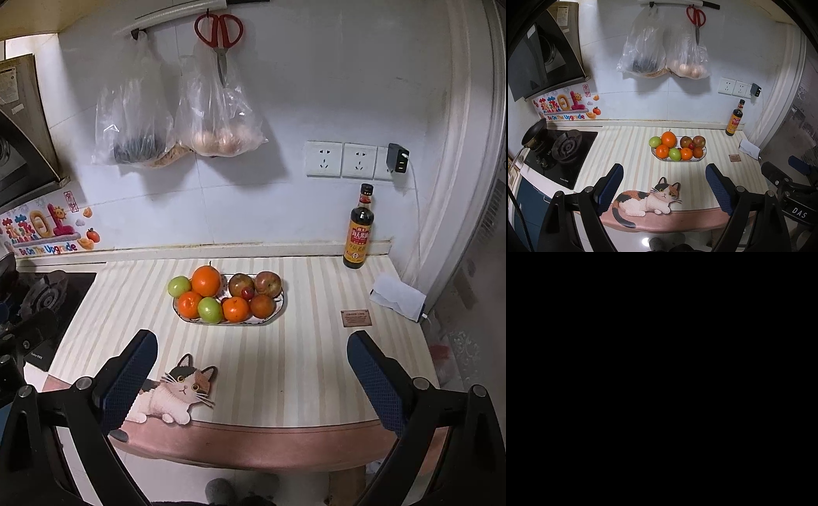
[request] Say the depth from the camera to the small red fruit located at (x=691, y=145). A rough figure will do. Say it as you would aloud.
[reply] Fifty-four centimetres
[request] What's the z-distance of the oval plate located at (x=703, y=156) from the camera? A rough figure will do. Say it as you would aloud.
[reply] Fifty-three centimetres
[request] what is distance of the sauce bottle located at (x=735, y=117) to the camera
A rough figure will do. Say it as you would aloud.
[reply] Fifty-eight centimetres
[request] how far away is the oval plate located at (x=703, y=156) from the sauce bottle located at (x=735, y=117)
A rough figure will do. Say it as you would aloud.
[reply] Thirty centimetres
